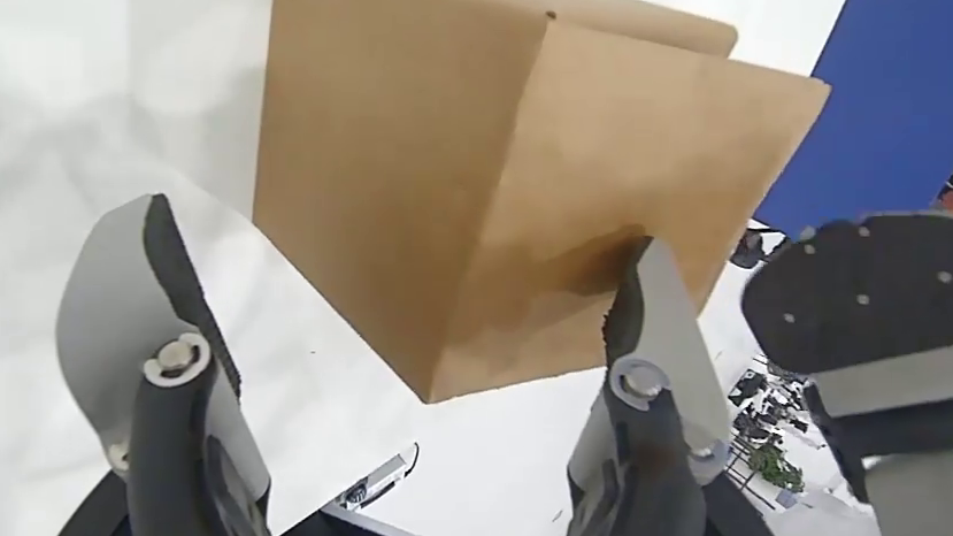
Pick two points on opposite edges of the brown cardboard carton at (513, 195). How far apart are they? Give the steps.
Actual size ≈ 13.0 cm
Edge pixels: (259, 132), (730, 250)
Apparent size = √((730 - 259)² + (250 - 132)²) = 486 px
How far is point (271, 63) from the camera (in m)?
0.141
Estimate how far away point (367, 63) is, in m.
0.111
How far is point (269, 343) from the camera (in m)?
0.198
